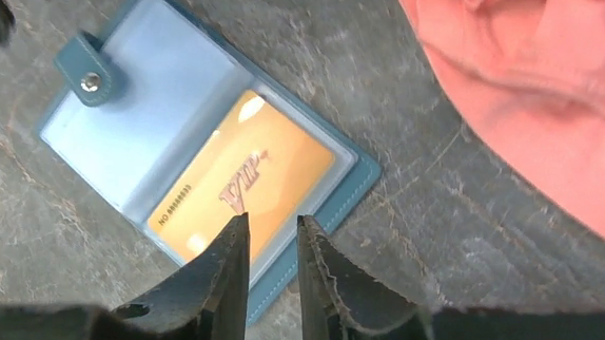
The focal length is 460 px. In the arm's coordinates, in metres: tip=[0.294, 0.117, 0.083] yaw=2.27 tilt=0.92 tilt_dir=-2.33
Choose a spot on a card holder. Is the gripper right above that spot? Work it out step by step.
Card holder: pixel (191, 139)
Spot straight below the gripper: (296, 210)
Error right in the image ≈ -0.051 m
Error up in the image ≈ 0.035 m
Image right, in the arm's axes = (cos(yaw), sin(yaw)) = (cos(2.27), sin(2.27)) = (-0.644, 0.765)
Image up, in the arm's axes = (-sin(yaw), cos(yaw)) = (-0.765, -0.644)
Move = error right · image right + error up · image up = -0.051 · (-0.644, 0.765) + 0.035 · (-0.765, -0.644) = (0.006, -0.062) m
New position = tip + move = (0.294, 0.117) + (0.006, -0.062) = (0.300, 0.055) m
Distance to move = √(0.006² + (-0.062)²) = 0.062 m
Lined up (within 0.02 m)? 0.062 ≥ 0.02, so no
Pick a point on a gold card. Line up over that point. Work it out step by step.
Gold card: pixel (261, 163)
Spot straight below the gripper: (296, 210)
Error right in the image ≈ -0.015 m
Error up in the image ≈ 0.023 m
Image right, in the arm's axes = (cos(yaw), sin(yaw)) = (cos(2.27), sin(2.27)) = (-0.644, 0.765)
Image up, in the arm's axes = (-sin(yaw), cos(yaw)) = (-0.765, -0.644)
Move = error right · image right + error up · image up = -0.015 · (-0.644, 0.765) + 0.023 · (-0.765, -0.644) = (-0.008, -0.026) m
New position = tip + move = (0.294, 0.117) + (-0.008, -0.026) = (0.286, 0.091) m
Distance to move = √((-0.008)² + (-0.026)²) = 0.027 m
Already lined up (within 0.02 m)? 0.027 ≥ 0.02, so no
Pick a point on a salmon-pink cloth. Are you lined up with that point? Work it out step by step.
Salmon-pink cloth: pixel (566, 7)
Spot straight below the gripper: (296, 210)
Error right in the image ≈ 0.110 m
Error up in the image ≈ 0.081 m
Image right, in the arm's axes = (cos(yaw), sin(yaw)) = (cos(2.27), sin(2.27)) = (-0.644, 0.765)
Image up, in the arm's axes = (-sin(yaw), cos(yaw)) = (-0.765, -0.644)
Move = error right · image right + error up · image up = 0.110 · (-0.644, 0.765) + 0.081 · (-0.765, -0.644) = (-0.133, 0.032) m
New position = tip + move = (0.294, 0.117) + (-0.133, 0.032) = (0.161, 0.149) m
Distance to move = √((-0.133)² + 0.032²) = 0.137 m
Lined up (within 0.02 m)? 0.137 ≥ 0.02, so no
